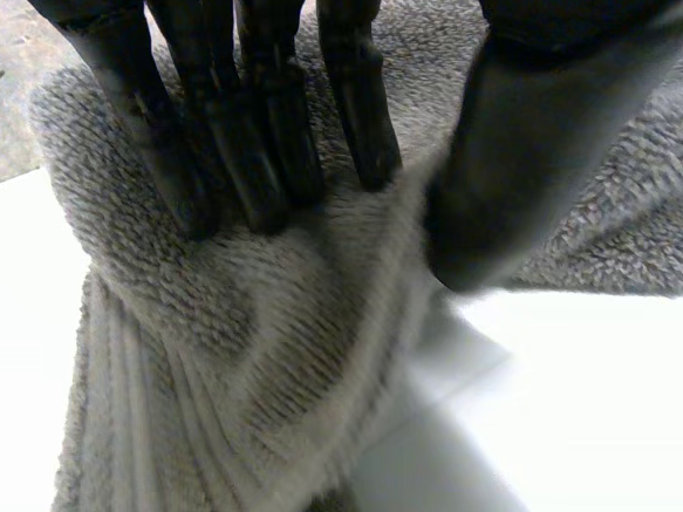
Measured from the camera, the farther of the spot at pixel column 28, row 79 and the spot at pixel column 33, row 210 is the spot at pixel column 28, row 79.
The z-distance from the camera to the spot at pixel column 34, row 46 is 0.477 meters.
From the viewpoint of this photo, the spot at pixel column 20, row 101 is 0.489 meters away.
